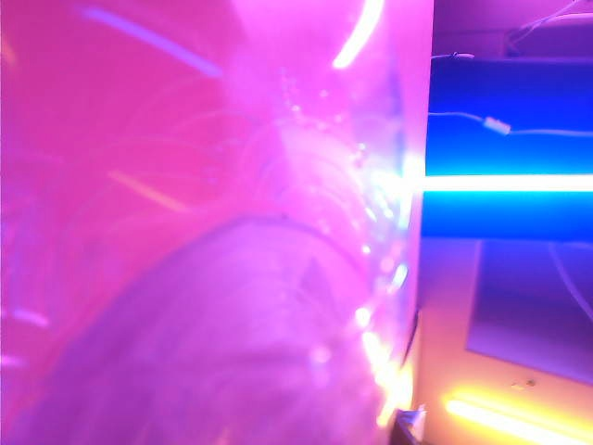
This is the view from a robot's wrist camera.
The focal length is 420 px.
what depth is the point at (x=503, y=313) at
A: 546 mm B: 1128 mm C: 2331 mm D: 264 mm
B
What's the distance to the point at (x=513, y=291) from the camera position?
A: 2280 mm B: 1118 mm
B
How far away does the point at (x=497, y=80) sit from the point where this was shot?
A: 1086 mm B: 1655 mm C: 712 mm
A
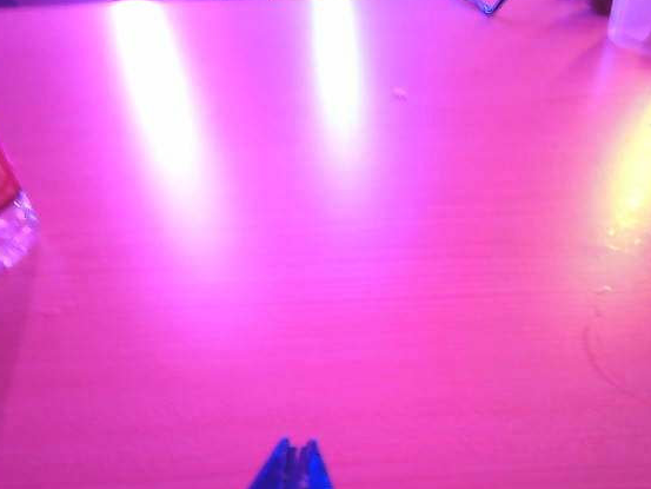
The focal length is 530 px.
what depth is the point at (x=585, y=243) at
A: 583 mm B: 1084 mm C: 314 mm
C
What's the distance to the point at (x=486, y=110) from the camera position?
A: 1980 mm B: 1225 mm C: 758 mm D: 469 mm
D
How far away does the point at (x=111, y=37) sit from the point where this was shot?
A: 991 mm B: 681 mm
B
